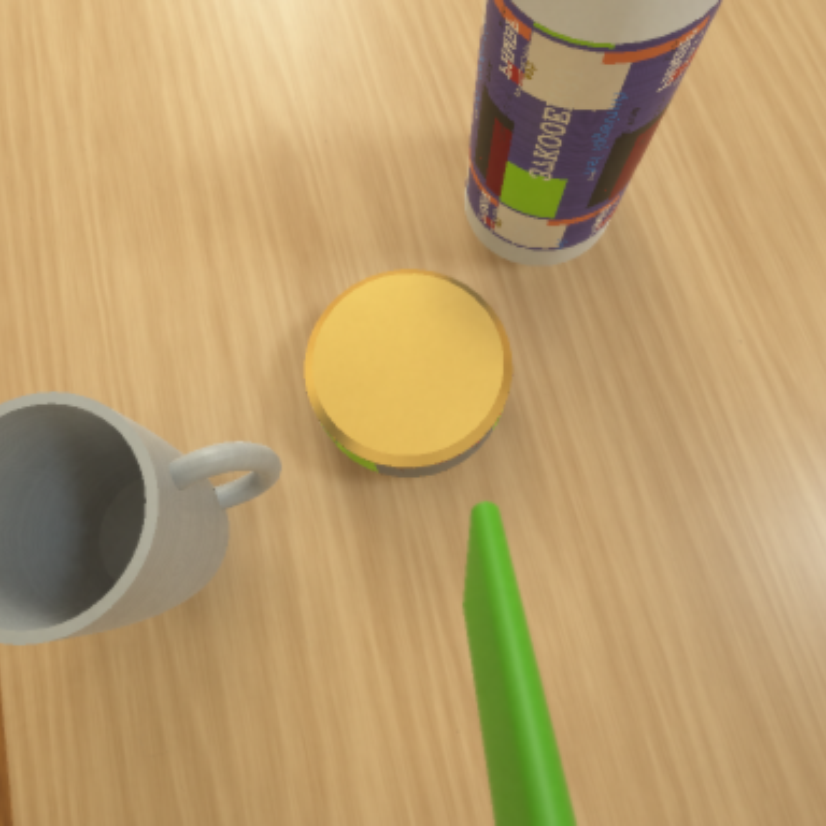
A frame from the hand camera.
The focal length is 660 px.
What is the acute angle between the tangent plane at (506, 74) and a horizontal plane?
90°.
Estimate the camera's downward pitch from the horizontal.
76°.
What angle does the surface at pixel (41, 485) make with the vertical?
3°.
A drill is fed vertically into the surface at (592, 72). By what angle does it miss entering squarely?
90°.
